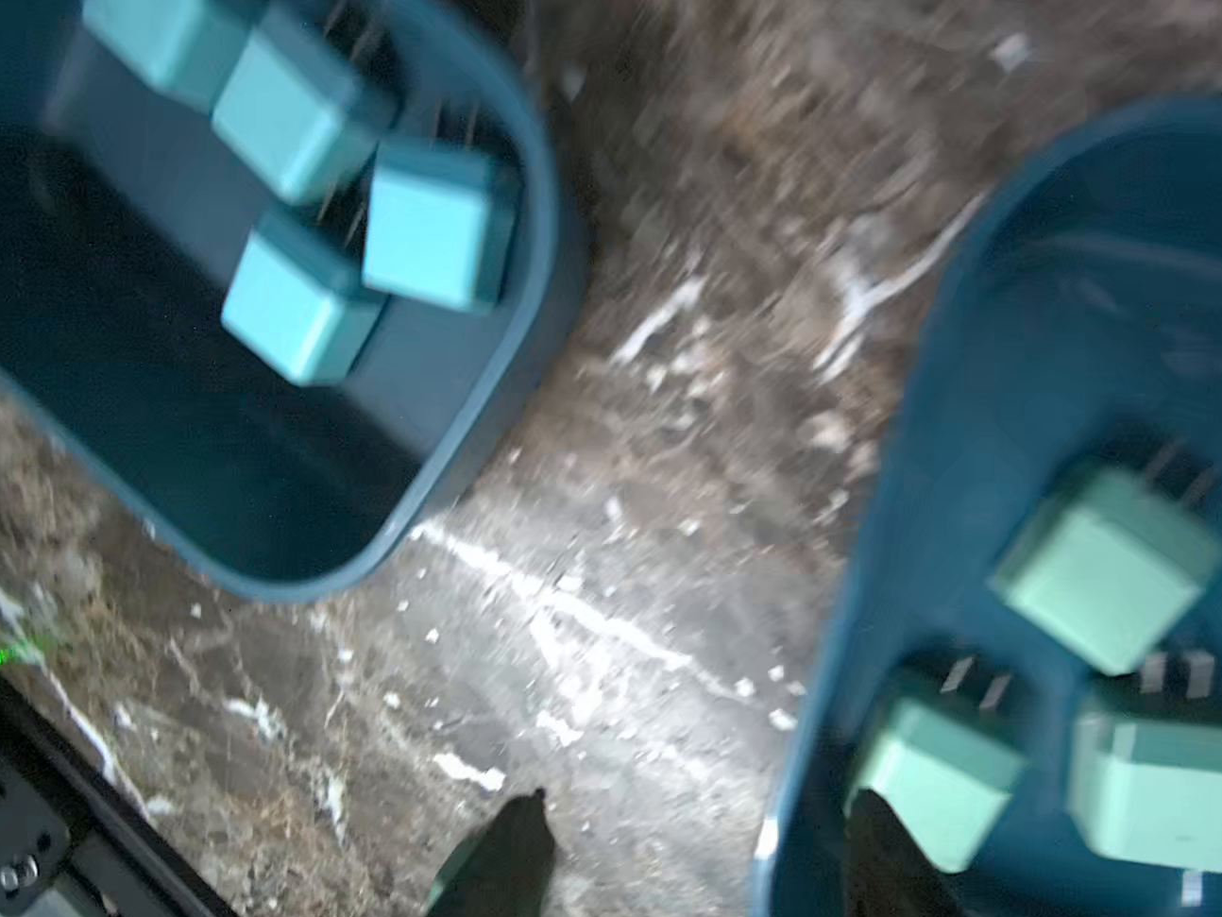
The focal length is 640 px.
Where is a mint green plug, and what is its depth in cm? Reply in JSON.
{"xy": [1111, 561], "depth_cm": 18.5}
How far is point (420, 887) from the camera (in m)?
0.270
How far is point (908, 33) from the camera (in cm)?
20.0
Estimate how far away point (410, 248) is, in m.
0.209
